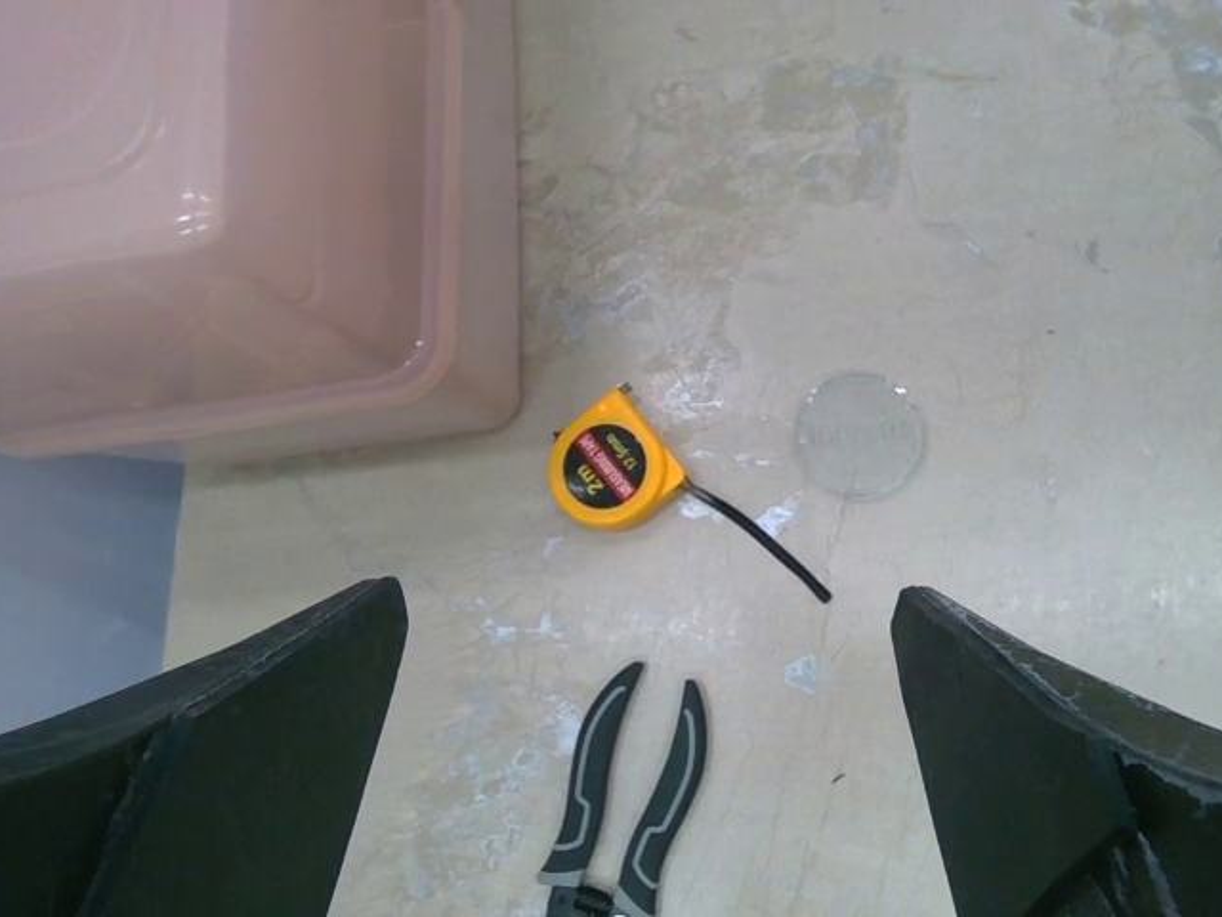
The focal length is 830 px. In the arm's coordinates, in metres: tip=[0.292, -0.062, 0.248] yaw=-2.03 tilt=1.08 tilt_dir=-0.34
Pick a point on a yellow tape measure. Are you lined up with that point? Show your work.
Yellow tape measure: at (619, 478)
Where the gripper would land if lowered straight down: (778, 633)
Gap right in the picture ≈ -0.070 m
Gap up in the picture ≈ 0.070 m
Picture right, in the arm's axes = (cos(yaw), sin(yaw)) = (cos(-2.03), sin(-2.03)) = (-0.443, -0.896)
Picture up, in the arm's axes = (-sin(yaw), cos(yaw)) = (0.896, -0.443)
Move = gap right · picture right + gap up · picture up = -0.070 · (-0.443, -0.896) + 0.070 · (0.896, -0.443) = (0.094, 0.032) m
Target = tip + move = (0.292, -0.062) + (0.094, 0.032) = (0.386, -0.030) m
Distance to move = √(0.094² + 0.032²) = 0.099 m
Lined up (within 0.02 m)? 0.099 ≥ 0.02, so no
